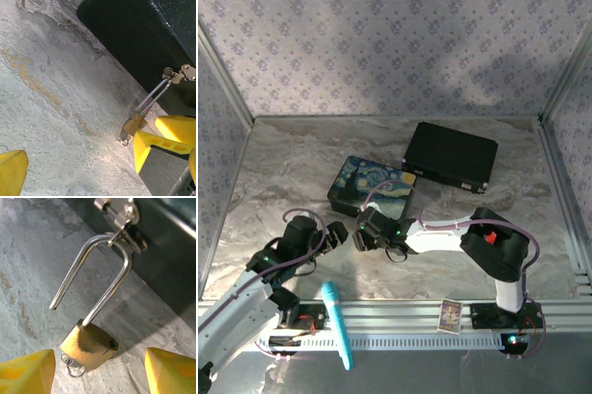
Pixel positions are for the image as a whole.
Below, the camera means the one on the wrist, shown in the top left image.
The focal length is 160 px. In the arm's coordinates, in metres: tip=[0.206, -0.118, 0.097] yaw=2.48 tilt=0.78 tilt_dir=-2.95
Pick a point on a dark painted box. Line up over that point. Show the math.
Dark painted box: at (135, 36)
Going straight down, the gripper lands at: (61, 140)
Error right in the image ~ 0.052 m
Error up in the image ~ 0.101 m
Image right, in the arm's axes = (cos(yaw), sin(yaw)) = (cos(2.48), sin(2.48)) = (-0.789, 0.614)
Image up, in the arm's axes = (-sin(yaw), cos(yaw)) = (-0.614, -0.789)
Move = error right * image right + error up * image up = 0.052 * (-0.789, 0.614) + 0.101 * (-0.614, -0.789) = (-0.103, -0.048) m
New position = tip + move = (0.206, -0.118) + (-0.103, -0.048) = (0.103, -0.166) m
Length of the move = sqrt((-0.103)**2 + (-0.048)**2) = 0.114 m
Lined up already (within 0.02 m)? 0.114 >= 0.02, so no
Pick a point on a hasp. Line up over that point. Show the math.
Hasp: at (181, 75)
Going straight down, the gripper lands at: (61, 140)
Error right in the image ~ 0.097 m
Error up in the image ~ 0.066 m
Image right, in the arm's axes = (cos(yaw), sin(yaw)) = (cos(2.48), sin(2.48)) = (-0.789, 0.614)
Image up, in the arm's axes = (-sin(yaw), cos(yaw)) = (-0.614, -0.789)
Move = error right * image right + error up * image up = 0.097 * (-0.789, 0.614) + 0.066 * (-0.614, -0.789) = (-0.117, 0.007) m
New position = tip + move = (0.206, -0.118) + (-0.117, 0.007) = (0.089, -0.111) m
Length of the move = sqrt((-0.117)**2 + 0.007**2) = 0.117 m
Lined up already (within 0.02 m)? 0.117 >= 0.02, so no
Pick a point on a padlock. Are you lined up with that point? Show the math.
Padlock: at (136, 123)
Going straight down, the gripper lands at: (61, 140)
Error right in the image ~ 0.098 m
Error up in the image ~ 0.014 m
Image right, in the arm's axes = (cos(yaw), sin(yaw)) = (cos(2.48), sin(2.48)) = (-0.789, 0.614)
Image up, in the arm's axes = (-sin(yaw), cos(yaw)) = (-0.614, -0.789)
Move = error right * image right + error up * image up = 0.098 * (-0.789, 0.614) + 0.014 * (-0.614, -0.789) = (-0.086, 0.049) m
New position = tip + move = (0.206, -0.118) + (-0.086, 0.049) = (0.120, -0.069) m
Length of the move = sqrt((-0.086)**2 + 0.049**2) = 0.099 m
Lined up (within 0.02 m)? 0.099 >= 0.02, so no
